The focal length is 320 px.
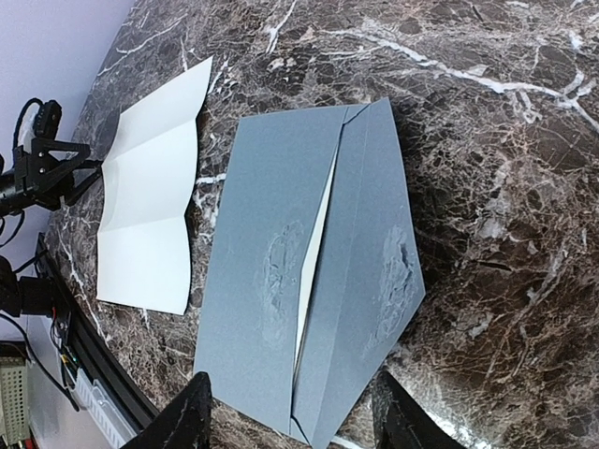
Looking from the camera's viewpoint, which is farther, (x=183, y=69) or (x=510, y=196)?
(x=183, y=69)

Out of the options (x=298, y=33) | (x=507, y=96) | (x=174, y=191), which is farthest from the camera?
(x=174, y=191)

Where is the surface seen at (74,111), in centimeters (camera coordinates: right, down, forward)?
(-43.7, -22.9, 51.9)

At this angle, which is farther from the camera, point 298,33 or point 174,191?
point 174,191

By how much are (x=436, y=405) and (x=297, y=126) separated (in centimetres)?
19.5

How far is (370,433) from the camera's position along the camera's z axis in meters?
0.155

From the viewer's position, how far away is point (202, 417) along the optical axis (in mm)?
81

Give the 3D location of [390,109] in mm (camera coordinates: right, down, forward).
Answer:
(57, -65, 168)

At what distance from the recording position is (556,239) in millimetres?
122

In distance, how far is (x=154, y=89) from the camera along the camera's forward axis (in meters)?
0.346

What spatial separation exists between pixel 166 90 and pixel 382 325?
1.092 ft

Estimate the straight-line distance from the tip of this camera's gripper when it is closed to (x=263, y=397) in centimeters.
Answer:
11.8

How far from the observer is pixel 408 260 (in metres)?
0.136

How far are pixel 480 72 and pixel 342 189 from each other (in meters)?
0.114

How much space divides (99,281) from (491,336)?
0.394m

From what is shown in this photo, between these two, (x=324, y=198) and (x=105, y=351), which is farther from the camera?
(x=105, y=351)

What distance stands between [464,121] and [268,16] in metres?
0.210

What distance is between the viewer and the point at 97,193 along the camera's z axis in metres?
0.383

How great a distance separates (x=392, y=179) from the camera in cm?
15.7

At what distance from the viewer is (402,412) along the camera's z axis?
0.221ft

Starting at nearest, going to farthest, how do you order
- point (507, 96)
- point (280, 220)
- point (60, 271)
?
point (507, 96) < point (280, 220) < point (60, 271)

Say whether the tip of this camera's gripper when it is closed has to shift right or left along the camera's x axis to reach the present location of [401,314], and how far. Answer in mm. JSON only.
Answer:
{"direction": "right", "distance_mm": 48}

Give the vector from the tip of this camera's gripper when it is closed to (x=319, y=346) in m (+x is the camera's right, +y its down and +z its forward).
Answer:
(0.017, 0.019, 0.086)

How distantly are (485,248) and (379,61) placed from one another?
13.7 cm

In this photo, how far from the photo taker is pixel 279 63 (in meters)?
0.239

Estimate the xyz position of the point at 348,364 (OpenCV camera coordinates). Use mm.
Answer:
(31, 75, 161)

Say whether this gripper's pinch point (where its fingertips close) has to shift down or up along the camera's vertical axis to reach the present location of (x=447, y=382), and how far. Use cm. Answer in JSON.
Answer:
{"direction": "down", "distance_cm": 3.0}
